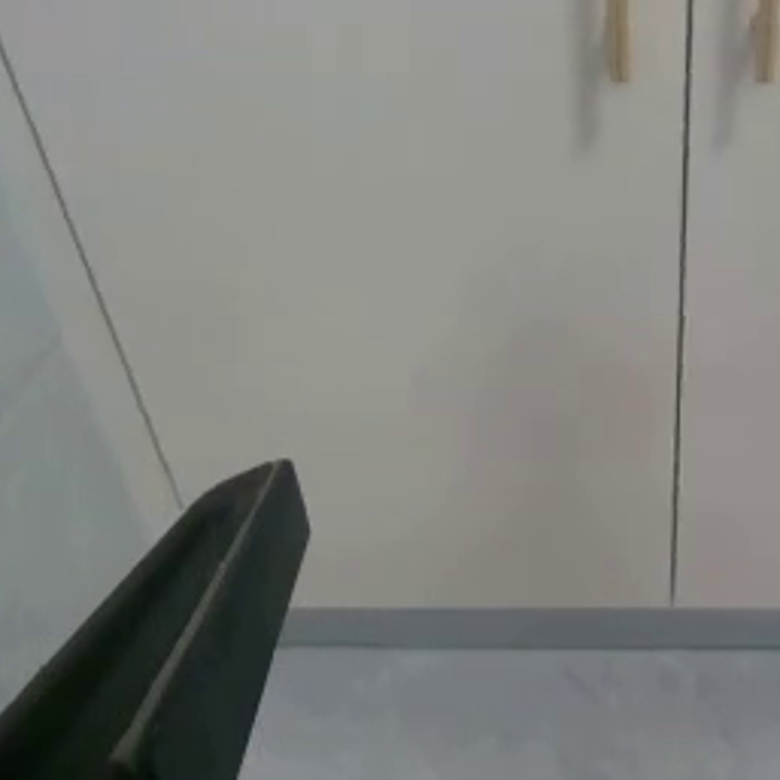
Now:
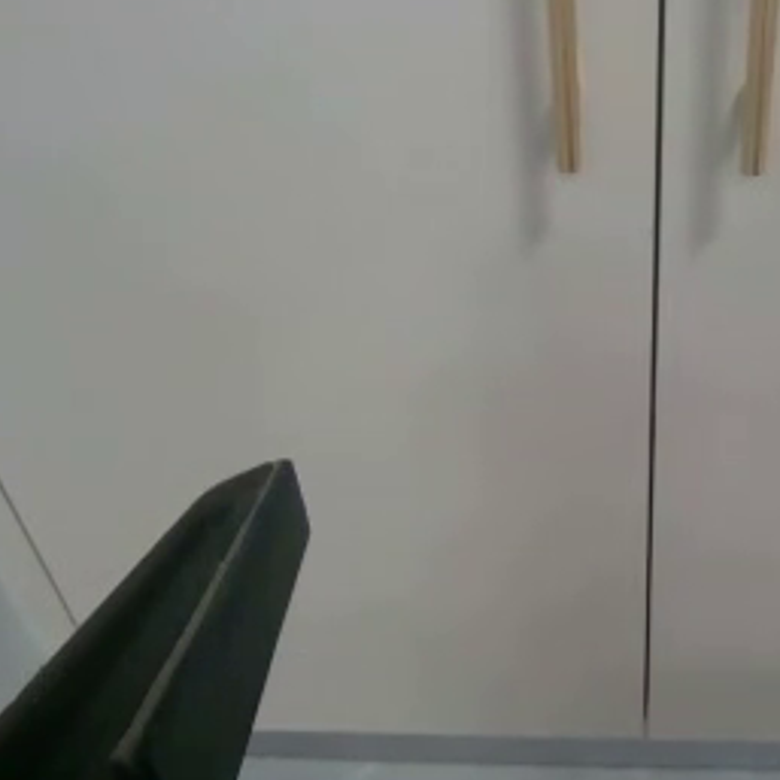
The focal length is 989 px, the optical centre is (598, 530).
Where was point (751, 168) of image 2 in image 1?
[763, 76]
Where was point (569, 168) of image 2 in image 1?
[619, 77]
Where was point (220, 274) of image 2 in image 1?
[335, 175]
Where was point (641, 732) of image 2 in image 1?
[667, 600]
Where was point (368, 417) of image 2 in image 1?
[448, 300]
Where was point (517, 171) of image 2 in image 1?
[577, 82]
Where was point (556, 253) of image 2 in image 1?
[607, 152]
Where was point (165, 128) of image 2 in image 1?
[301, 51]
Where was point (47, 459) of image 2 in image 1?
[178, 344]
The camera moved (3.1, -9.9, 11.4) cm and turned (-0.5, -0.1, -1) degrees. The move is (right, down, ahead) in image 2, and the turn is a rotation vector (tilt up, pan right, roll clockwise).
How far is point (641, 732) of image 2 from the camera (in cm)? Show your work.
Match in image 1: (667, 600)
Lens distortion: small
Corrected for the turn = (667, 600) rotated by (0.5, 0.1, 1) degrees = (668, 593)
Disparity in y = 593 - 732 = -139 px
Pixels from centre = 593 - 530 = 63 px
Depth = (focal length * move down - pixels from centre * move ahead) / disparity = (989 * (-9.9) - 63 * 11.4) / (-139) = (-9791.1 - 718.2) / (-139) = -10509.3 / (-139) = 75.6 cm
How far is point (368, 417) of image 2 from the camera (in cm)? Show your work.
Match in image 1: (448, 300)
Lens distortion: small
Corrected for the turn = (448, 300) rotated by (0.5, 0.1, 1) degrees = (454, 288)
Disparity in y = 288 - 417 = -129 px
Pixels from centre = 288 - 530 = -242 px
Depth = (focal length * move down - pixels from centre * move ahead) / disparity = (989 * (-9.9) - (-242) * 11.4) / (-129) = (-9791.1 - (-2758.8)) / (-129) = -7032.3 / (-129) = 54.5 cm
